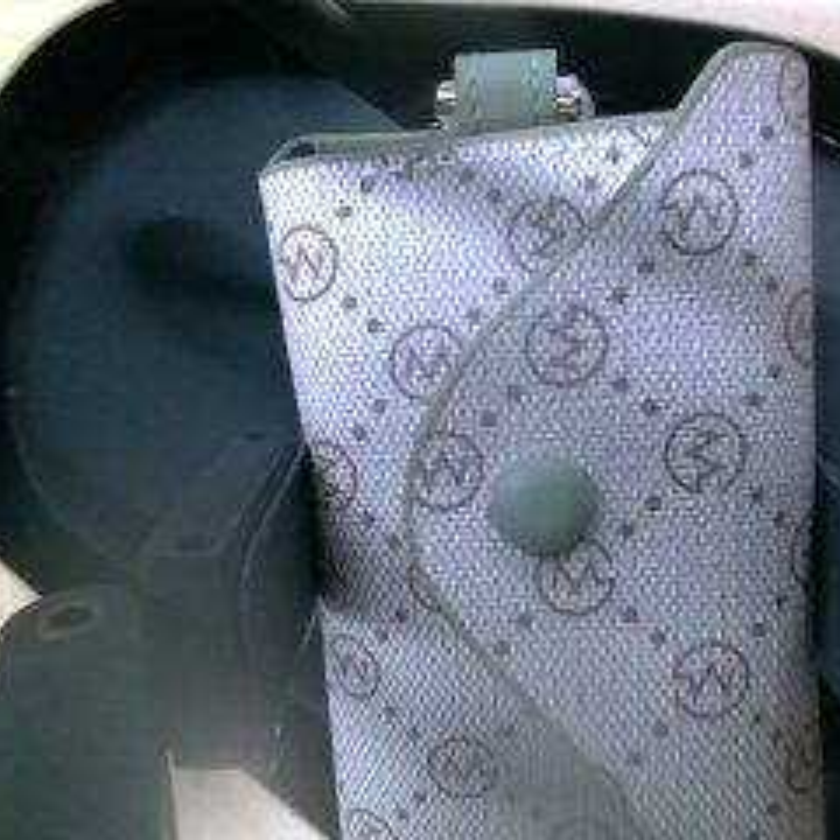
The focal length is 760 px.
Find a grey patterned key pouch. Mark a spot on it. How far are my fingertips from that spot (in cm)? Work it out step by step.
Where the fingertips would meet: at (535, 463), depth: about 11.2 cm
Grey patterned key pouch: at (544, 274), depth: about 7.6 cm
Forward = object depth - fingertip depth = 7.6 - 11.2 = -3.6 cm
Right of the fingertips: about -0.2 cm
Down from the fingertips: about -2.1 cm
Total distance = sqrt(forward^2 + right^2 + down^2) = sqrt((-3.6)^2 + (-0.2)^2 + (-2.1)^2) = 4.2 cm
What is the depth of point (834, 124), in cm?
12.6
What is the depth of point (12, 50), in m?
0.28
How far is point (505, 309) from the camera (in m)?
0.08
